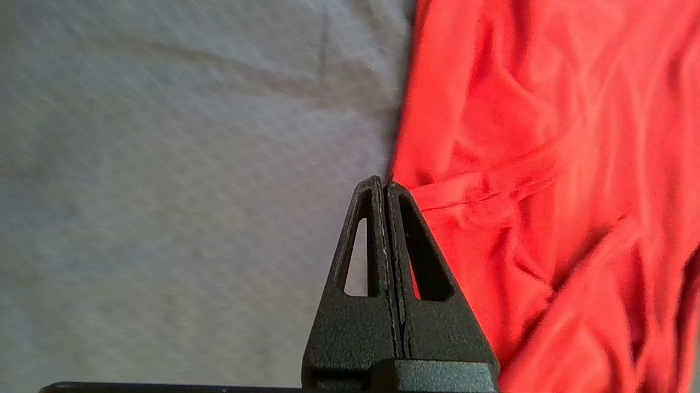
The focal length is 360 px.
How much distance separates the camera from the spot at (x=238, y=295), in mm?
165 mm
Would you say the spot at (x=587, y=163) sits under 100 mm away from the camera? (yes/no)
No
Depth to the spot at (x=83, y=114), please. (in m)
0.141 m
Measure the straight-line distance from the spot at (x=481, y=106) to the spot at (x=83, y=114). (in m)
0.185 m
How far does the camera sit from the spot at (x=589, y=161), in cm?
22.8 cm
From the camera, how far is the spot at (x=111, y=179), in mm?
145 mm
